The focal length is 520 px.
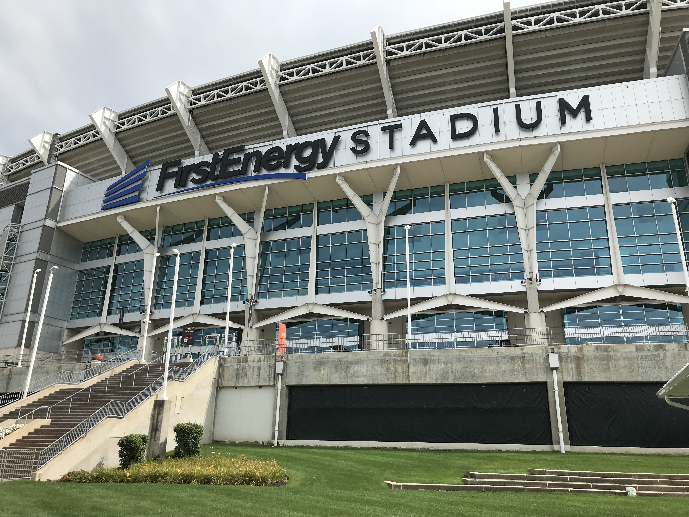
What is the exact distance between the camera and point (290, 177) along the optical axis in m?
38.2

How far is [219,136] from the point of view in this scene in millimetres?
46812

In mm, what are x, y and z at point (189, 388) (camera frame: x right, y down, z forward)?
(-8054, 6752, 26844)

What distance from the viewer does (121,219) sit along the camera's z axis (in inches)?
1774

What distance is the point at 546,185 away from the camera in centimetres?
3616

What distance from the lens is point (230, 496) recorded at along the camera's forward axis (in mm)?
13125

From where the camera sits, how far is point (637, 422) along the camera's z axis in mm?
23812

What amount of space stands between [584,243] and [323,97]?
23.1 metres

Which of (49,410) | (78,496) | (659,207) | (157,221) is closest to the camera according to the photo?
(78,496)

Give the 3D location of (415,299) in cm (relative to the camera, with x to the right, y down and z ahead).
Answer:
(501, 287, 3634)

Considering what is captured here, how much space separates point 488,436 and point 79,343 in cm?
3924

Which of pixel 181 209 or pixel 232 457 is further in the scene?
pixel 181 209

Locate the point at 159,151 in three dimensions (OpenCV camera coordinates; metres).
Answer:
(-17.64, -10.19, 49.25)

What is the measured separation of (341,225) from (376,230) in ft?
11.6

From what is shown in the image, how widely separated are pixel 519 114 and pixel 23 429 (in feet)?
107

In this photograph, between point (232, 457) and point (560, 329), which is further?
point (560, 329)

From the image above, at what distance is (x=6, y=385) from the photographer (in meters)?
38.0

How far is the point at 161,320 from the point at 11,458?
26.2 metres

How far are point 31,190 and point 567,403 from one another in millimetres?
49464

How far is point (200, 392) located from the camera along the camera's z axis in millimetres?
27797

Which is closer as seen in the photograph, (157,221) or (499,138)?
(499,138)

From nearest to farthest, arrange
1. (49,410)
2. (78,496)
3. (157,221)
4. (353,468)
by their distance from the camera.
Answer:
(78,496), (353,468), (49,410), (157,221)

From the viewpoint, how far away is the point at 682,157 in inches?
1347
